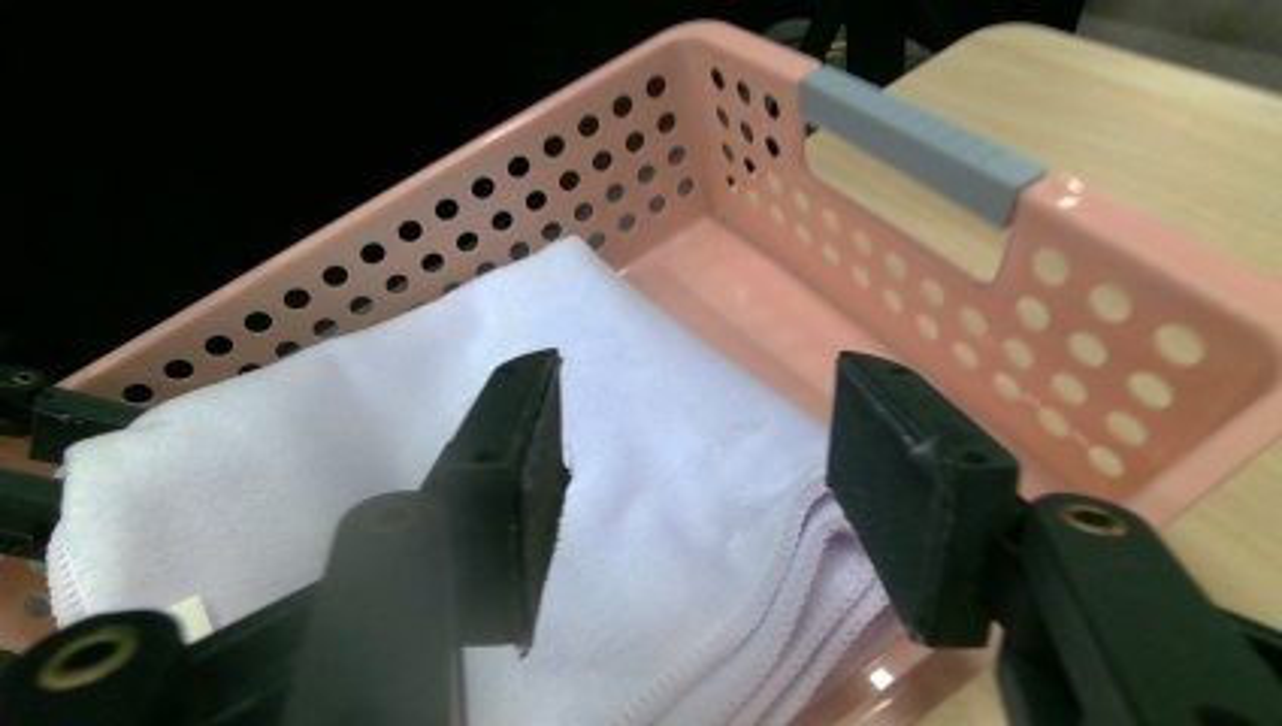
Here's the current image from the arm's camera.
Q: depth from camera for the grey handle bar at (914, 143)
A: The camera is 17.5 centimeters from the grey handle bar at (914, 143).
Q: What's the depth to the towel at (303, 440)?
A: About 18.9 centimeters.
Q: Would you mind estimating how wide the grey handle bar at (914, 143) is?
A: 1.6 centimeters or so.
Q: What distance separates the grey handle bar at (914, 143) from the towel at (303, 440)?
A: Straight line: 18.9 centimeters.
